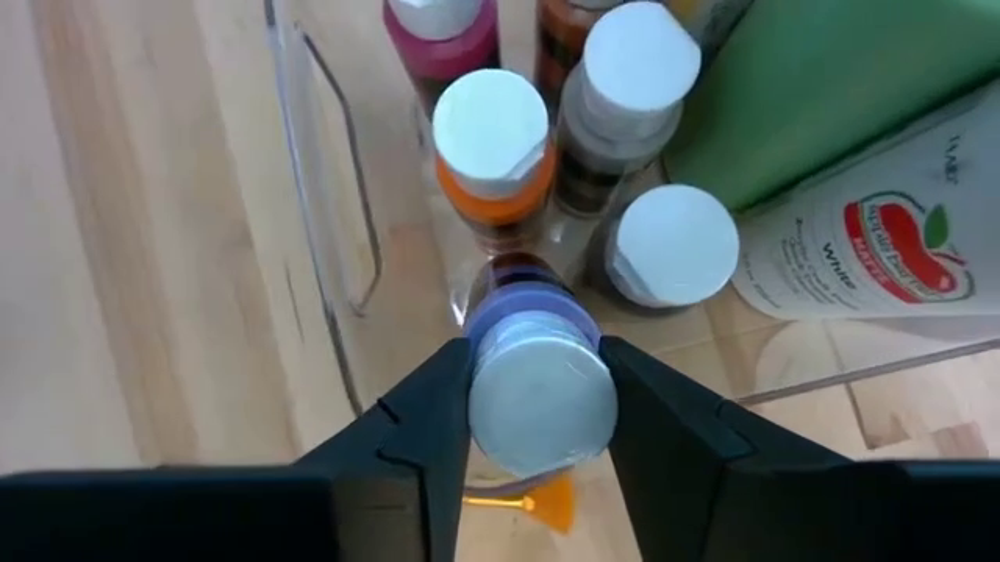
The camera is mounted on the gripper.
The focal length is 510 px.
The real width of the white cap at (675, 241) is roughly 2.8 cm.
As for the purple paint bottle at (442, 30) and the white cap at (675, 241), the farther away is the purple paint bottle.
